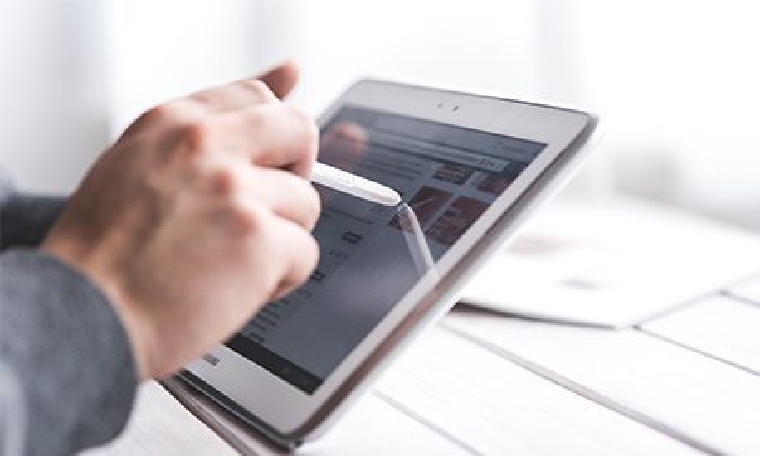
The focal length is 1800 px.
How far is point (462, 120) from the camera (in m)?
0.783
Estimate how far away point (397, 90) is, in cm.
84.7
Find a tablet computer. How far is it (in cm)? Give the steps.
Position in the image: (390, 246)
Edges: (241, 418), (513, 103)
Size in the image = √((513 − 241)² + (418 − 103)²) = 416 px
Real size ≈ 17.0 cm
Depth = focal length × real size / size in the image = 1800 × 17.0 / 416 = 73.6 cm
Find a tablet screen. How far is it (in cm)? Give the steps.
Position in the image: (380, 232)
Edges: (267, 368), (463, 130)
Size in the image = √((463 − 267)² + (368 − 130)²) = 308 px
Real size ≈ 12.8 cm
Depth = focal length × real size / size in the image = 1800 × 12.8 / 308 = 74.8 cm
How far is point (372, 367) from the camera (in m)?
0.691
